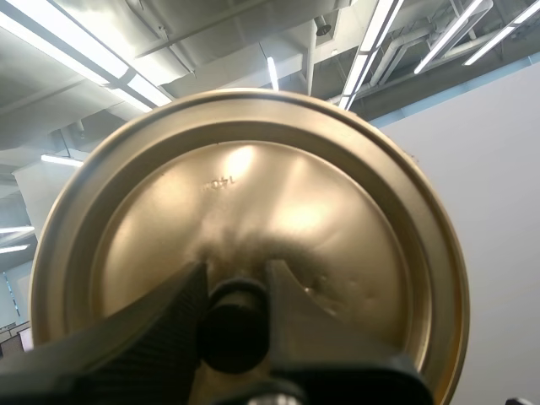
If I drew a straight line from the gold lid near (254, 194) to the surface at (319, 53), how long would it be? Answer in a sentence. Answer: The real-world distance between the gold lid near (254, 194) and the surface at (319, 53) is approximately 15.7 ft.
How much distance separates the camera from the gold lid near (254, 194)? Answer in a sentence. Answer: Relative to the camera, the gold lid near (254, 194) sits at a depth of 0.5 ft.
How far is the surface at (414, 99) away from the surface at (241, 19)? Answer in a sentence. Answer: As the crow flies, the surface at (414, 99) to the surface at (241, 19) is 13.6 ft.
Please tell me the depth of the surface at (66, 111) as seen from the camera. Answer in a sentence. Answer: Seen from the camera, the surface at (66, 111) lies at a depth of 8.6 ft.
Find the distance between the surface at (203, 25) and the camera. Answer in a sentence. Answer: By my estimate, the surface at (203, 25) is 7.2 ft from the camera.
